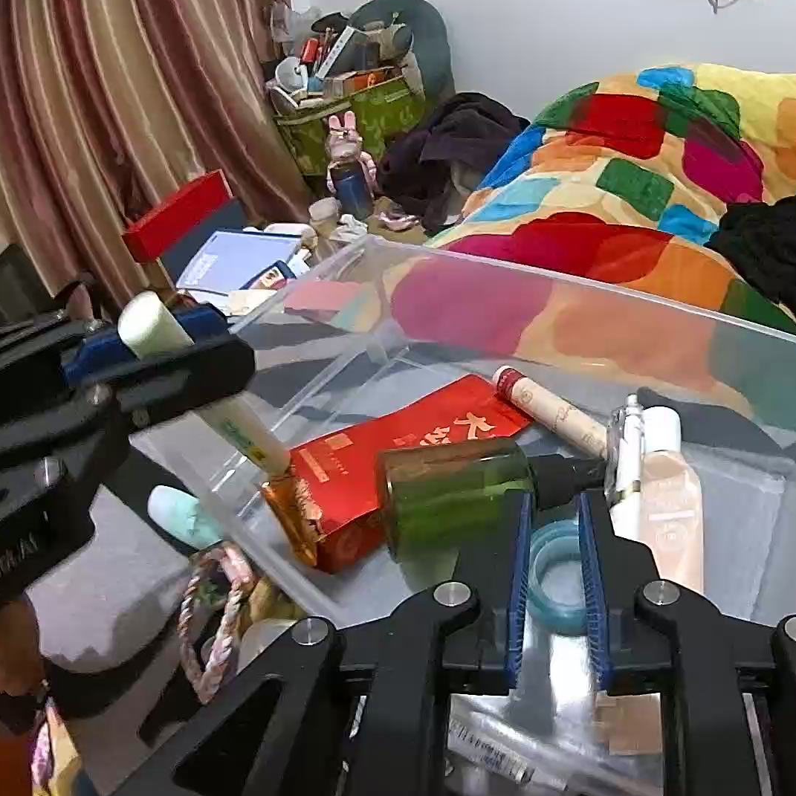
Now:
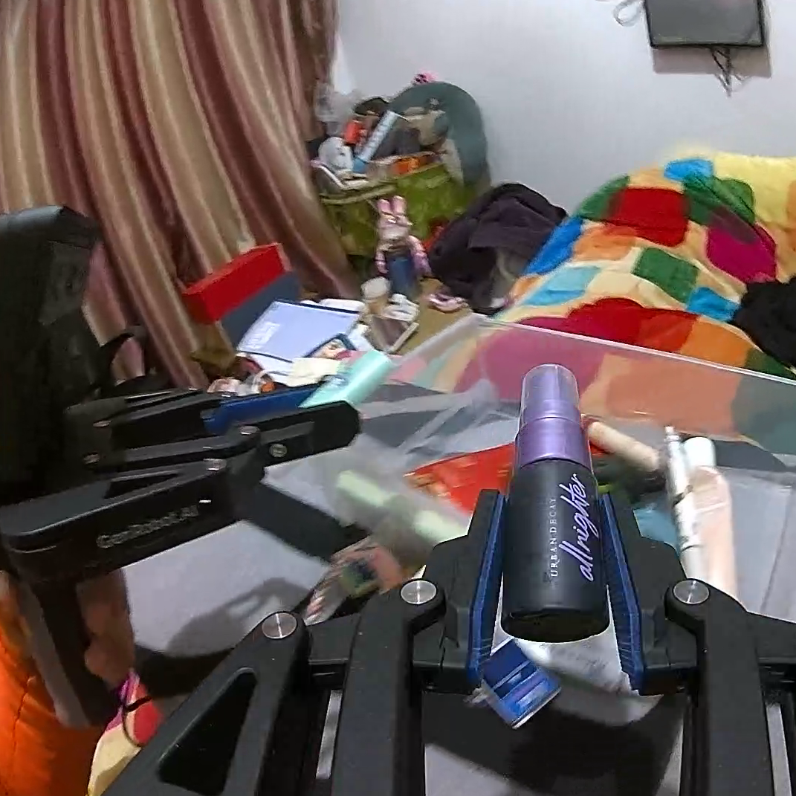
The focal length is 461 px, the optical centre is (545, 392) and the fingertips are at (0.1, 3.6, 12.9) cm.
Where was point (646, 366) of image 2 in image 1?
[600, 300]
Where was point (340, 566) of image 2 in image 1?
[196, 577]
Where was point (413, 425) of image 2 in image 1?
[304, 378]
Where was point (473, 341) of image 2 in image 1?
[378, 266]
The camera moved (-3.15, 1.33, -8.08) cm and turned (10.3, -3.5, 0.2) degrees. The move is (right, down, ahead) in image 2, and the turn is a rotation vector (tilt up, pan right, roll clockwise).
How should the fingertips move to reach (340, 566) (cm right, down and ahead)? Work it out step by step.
Match in image 1: (196, 577)
Lens distortion: too large to triangulate
Depth by eye ≈ 22.5 cm
Right of the camera ≈ -11.5 cm
Down from the camera ≈ 9.7 cm
Offset = (right, down, depth) − fingertips = (-11.5, 9.7, 22.5) − (0.1, 3.6, 12.9) = (-11.6, 6.1, 9.6) cm
Would the fingertips close on that exact spot? no
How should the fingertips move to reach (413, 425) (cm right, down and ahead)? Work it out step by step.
Match in image 1: (304, 378)
Lens distortion: too large to triangulate
Depth by eye ≈ 30.8 cm
Right of the camera ≈ -9.1 cm
Down from the camera ≈ 2.3 cm
Offset = (right, down, depth) − fingertips = (-9.1, 2.3, 30.8) − (0.1, 3.6, 12.9) = (-9.2, -1.3, 17.9) cm
Would the fingertips close on that exact spot? no
